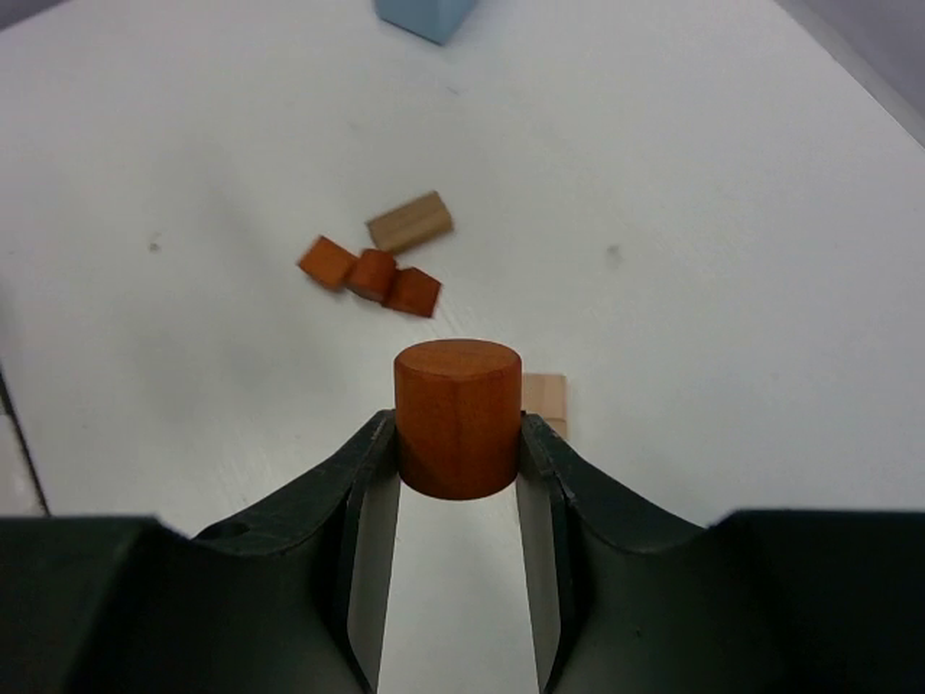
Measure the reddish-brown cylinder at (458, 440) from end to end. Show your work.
Physical size ≈ 3.7 cm
Edges: (458, 340), (458, 499)
Apparent size = 499 - 340 = 159 px
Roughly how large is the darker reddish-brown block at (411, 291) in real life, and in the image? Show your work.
Physical size ≈ 3.2 cm
Edges: (394, 284), (435, 301)
Apparent size = sqrt((435 - 394)^2 + (301 - 284)^2) = 44 px
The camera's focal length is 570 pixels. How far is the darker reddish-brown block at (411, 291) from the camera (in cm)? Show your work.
Distance from the camera = focal length * physical size / apparent size = 570 * 3.2 / 44 = 41.5 cm
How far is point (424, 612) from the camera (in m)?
0.36
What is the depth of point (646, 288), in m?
0.42
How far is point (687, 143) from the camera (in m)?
0.45
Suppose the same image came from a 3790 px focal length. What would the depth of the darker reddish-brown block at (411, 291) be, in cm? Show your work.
Distance from the camera = focal length * physical size / apparent size = 3790 * 3.2 / 44 = 275.6 cm
